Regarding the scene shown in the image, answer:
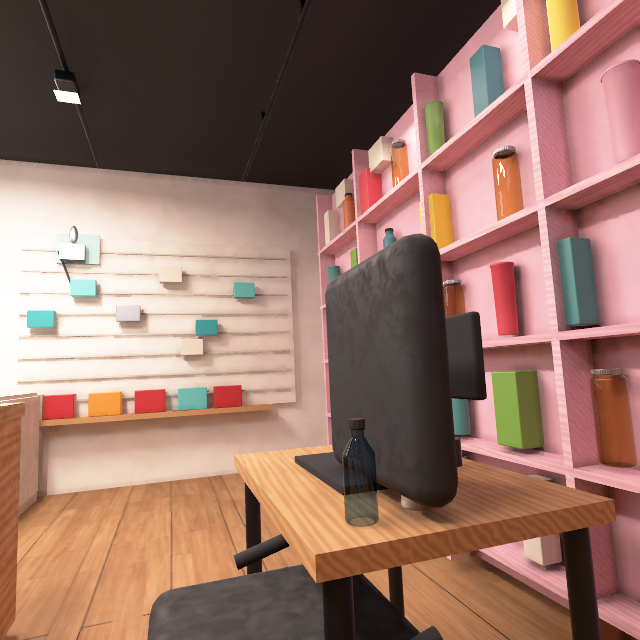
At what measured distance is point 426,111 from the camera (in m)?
2.494

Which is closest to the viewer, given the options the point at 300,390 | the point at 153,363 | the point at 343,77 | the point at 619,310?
the point at 619,310

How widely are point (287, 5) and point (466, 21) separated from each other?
3.791 ft

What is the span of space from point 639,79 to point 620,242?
51.4cm

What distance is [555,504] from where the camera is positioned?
2.736 ft

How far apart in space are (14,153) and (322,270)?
3145mm

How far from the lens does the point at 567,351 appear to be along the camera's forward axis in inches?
63.32

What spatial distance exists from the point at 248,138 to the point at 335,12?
1622mm

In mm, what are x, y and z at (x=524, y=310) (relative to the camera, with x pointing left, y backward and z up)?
(-903, -1958, 42)

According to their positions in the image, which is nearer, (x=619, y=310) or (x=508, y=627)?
(x=619, y=310)

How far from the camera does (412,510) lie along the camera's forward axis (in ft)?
2.748

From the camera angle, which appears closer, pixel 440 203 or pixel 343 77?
pixel 440 203

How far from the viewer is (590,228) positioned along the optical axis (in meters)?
1.647

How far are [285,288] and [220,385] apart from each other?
1.284 metres

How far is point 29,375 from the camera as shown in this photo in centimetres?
413.0

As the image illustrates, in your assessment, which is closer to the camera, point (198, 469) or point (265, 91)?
point (265, 91)

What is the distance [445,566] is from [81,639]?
1.682m

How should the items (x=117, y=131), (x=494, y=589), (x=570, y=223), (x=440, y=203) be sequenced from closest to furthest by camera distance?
(x=570, y=223), (x=494, y=589), (x=440, y=203), (x=117, y=131)

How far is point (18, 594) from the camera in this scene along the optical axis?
219.4 centimetres

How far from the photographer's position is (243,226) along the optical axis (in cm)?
501.5

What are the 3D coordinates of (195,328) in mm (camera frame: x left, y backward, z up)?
(1295, -4610, -88)

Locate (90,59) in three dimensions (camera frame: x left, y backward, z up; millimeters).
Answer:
(1573, -3039, 1786)

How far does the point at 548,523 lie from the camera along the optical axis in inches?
31.25
